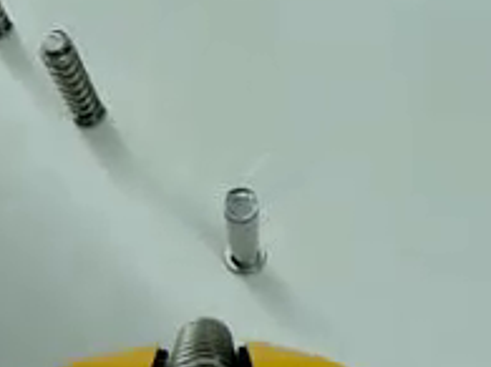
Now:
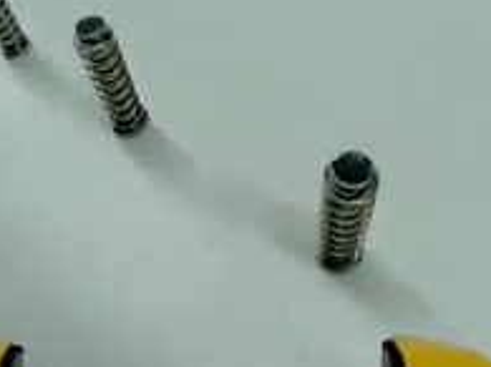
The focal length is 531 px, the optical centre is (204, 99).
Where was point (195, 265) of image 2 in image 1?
[126, 251]
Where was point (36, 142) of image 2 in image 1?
[9, 123]
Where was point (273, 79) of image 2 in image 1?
[220, 89]
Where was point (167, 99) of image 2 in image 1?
[125, 97]
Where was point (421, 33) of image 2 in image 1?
[367, 60]
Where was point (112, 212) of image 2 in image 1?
[64, 195]
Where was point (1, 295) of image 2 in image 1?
out of view
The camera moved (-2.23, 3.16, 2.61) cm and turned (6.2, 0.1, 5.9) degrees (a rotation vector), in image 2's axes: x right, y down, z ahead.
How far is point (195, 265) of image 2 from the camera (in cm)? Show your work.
Match in image 1: (126, 251)
Lens distortion: too large to triangulate
Depth ≈ 18.4 cm
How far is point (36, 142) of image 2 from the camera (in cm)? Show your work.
Match in image 1: (9, 123)
Lens distortion: too large to triangulate
Depth ≈ 23.2 cm
